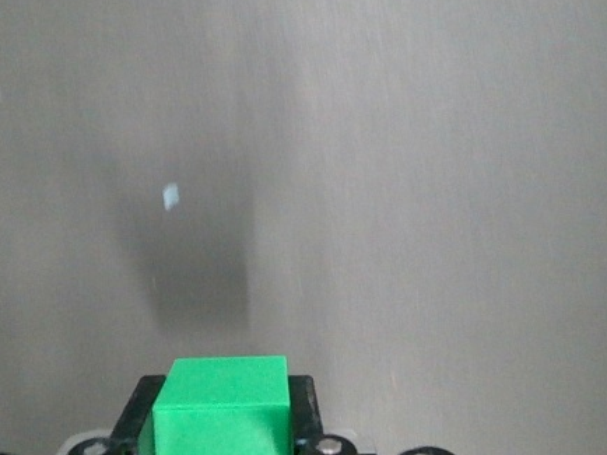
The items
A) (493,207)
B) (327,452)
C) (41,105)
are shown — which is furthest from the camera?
(493,207)

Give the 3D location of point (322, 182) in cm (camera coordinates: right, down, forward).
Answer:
(0.7, -1.7, 21.2)

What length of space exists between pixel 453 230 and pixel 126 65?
0.464 ft

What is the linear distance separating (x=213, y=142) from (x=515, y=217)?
0.403 ft

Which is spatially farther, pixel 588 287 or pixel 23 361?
pixel 588 287

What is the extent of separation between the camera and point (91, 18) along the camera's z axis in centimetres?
19.5

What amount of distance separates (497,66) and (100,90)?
0.152 meters

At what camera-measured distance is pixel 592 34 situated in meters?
0.215

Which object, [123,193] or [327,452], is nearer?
[327,452]

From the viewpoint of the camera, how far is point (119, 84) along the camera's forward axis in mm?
199

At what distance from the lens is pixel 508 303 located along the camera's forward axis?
0.226 m

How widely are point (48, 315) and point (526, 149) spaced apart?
0.199m

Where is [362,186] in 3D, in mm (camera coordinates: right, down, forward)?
(23, -16, 214)

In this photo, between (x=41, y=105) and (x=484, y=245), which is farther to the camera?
(x=484, y=245)

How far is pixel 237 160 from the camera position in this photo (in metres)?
0.207

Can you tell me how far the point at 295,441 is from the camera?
0.125 meters

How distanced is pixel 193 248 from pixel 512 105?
0.135m

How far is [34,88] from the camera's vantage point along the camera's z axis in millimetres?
196

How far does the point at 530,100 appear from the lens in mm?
216

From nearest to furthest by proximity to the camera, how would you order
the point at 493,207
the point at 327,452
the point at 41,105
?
the point at 327,452 → the point at 41,105 → the point at 493,207

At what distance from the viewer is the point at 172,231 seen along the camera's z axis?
208mm

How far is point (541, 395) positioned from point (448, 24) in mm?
155

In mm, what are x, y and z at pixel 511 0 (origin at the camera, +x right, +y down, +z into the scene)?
(78, -86, 210)
